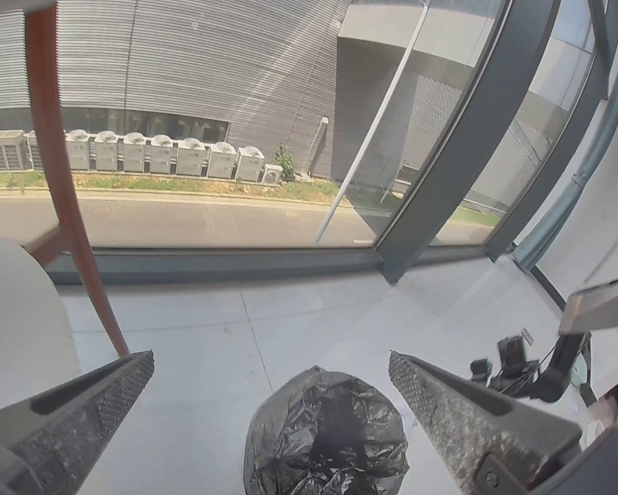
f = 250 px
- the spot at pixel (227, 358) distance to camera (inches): 21.8
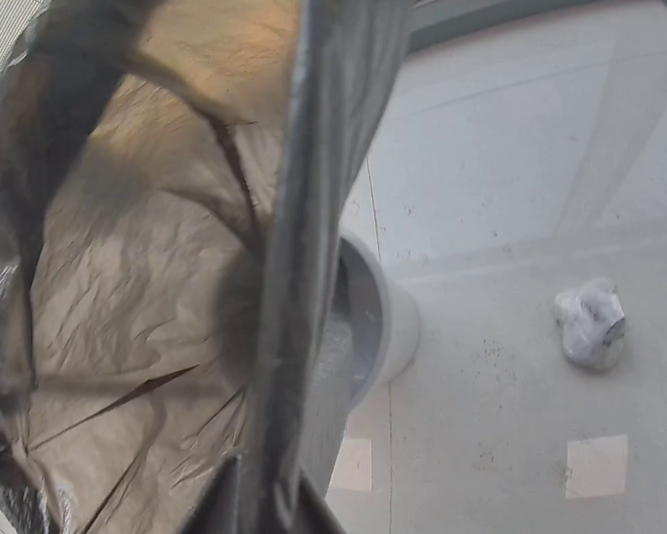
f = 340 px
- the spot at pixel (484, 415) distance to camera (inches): 18.2
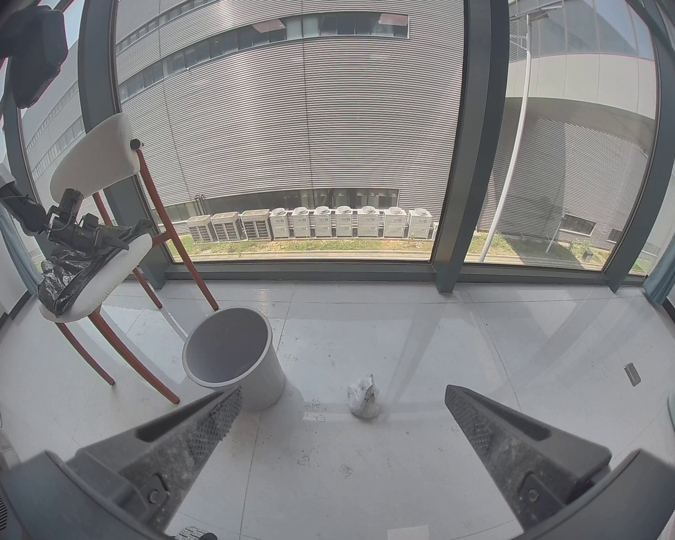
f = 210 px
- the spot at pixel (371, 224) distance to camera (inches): 35.4
